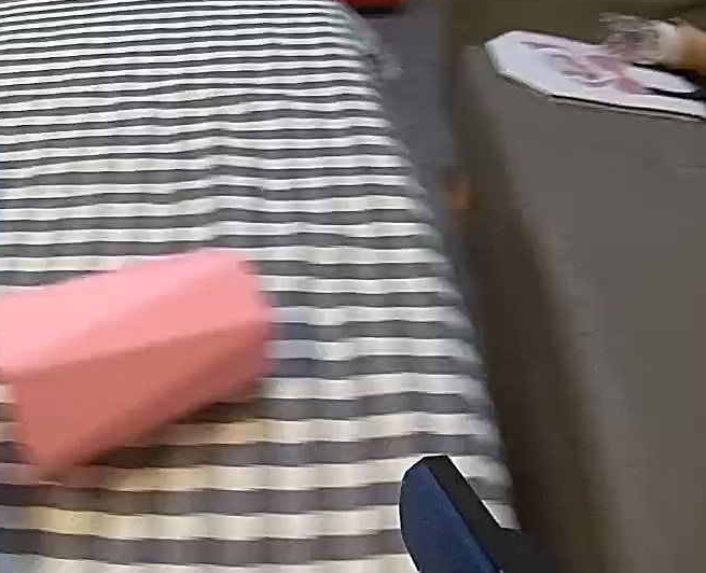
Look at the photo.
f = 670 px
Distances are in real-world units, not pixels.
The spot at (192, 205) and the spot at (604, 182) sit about 57 cm from each other.
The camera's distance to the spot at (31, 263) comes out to 29 cm.
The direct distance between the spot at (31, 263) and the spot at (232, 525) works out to 16 cm.
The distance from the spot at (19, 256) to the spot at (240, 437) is 15 cm.
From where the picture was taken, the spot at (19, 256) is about 29 cm away.
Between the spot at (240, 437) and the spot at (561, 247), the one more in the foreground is the spot at (240, 437).
